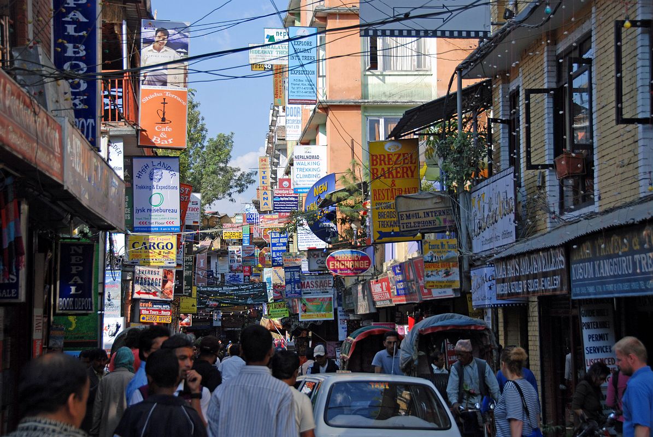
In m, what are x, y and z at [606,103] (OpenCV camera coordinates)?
(4.06, -1.67, 10.98)

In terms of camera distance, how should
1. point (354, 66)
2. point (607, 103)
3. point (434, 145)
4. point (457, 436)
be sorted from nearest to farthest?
point (457, 436) → point (607, 103) → point (434, 145) → point (354, 66)

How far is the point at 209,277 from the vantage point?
66.2 m

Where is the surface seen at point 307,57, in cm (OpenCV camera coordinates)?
(-74, -624, 2922)

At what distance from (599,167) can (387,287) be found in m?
12.4

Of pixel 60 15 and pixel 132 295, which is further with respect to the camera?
pixel 132 295

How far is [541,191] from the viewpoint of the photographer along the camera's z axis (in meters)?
13.2

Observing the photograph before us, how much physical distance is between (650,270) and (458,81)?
857 centimetres

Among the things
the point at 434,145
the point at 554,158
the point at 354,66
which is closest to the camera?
the point at 554,158

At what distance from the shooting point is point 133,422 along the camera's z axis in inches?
176

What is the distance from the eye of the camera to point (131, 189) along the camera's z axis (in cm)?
1986

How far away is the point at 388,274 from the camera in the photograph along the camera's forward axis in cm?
2255

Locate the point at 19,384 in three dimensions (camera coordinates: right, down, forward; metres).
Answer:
(-1.30, 0.71, 3.22)

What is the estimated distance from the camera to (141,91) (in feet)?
62.4

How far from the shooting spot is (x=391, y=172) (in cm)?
1906

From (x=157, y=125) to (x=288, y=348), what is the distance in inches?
629

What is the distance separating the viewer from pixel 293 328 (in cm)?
3922

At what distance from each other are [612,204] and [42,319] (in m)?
9.41

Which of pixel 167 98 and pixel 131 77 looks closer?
pixel 131 77

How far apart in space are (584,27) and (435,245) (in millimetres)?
5308

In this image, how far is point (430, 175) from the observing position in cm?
2270

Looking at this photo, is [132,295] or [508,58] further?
[132,295]

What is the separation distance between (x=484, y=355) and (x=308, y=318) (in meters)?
16.3
